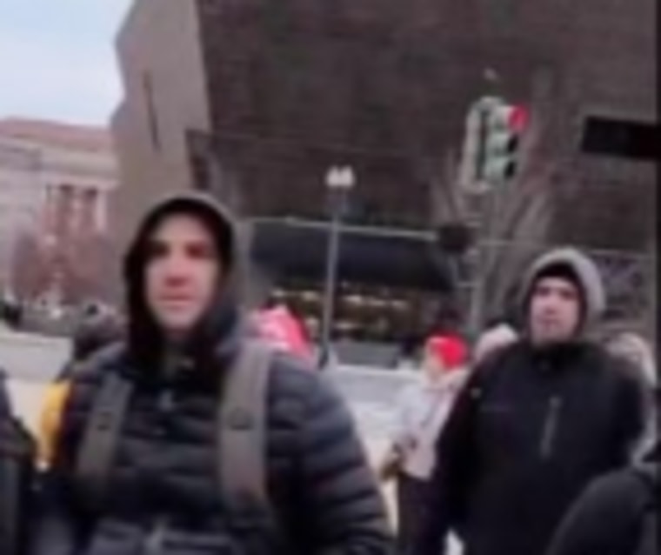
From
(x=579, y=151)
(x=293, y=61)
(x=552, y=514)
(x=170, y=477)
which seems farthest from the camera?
(x=293, y=61)

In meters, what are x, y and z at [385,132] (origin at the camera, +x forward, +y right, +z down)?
(55.25, 1.20, -3.16)

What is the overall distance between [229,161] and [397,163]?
3.70m

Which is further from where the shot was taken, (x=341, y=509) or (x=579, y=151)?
(x=341, y=509)

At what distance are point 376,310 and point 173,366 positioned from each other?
56762 mm

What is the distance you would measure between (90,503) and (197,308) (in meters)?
0.37

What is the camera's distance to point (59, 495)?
4.22m

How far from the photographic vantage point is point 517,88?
181ft

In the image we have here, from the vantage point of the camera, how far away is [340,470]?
4172 mm

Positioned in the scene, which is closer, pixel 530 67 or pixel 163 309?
pixel 163 309

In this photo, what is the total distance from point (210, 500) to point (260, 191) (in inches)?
2061

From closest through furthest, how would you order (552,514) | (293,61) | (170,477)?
(170,477)
(552,514)
(293,61)

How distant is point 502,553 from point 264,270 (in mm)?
51691

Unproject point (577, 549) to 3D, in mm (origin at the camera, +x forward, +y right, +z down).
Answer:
(3648, 356, 391)

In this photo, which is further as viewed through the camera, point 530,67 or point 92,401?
point 530,67

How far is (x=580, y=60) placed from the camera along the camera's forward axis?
5544 cm

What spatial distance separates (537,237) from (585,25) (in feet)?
16.0

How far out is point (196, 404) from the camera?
413cm

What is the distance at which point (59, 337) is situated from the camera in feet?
172

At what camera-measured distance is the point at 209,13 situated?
53.9 m

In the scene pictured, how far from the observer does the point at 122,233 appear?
222 feet

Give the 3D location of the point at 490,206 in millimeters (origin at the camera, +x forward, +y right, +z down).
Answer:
(37219, 2357, -1041)

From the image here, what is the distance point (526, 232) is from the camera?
181 ft
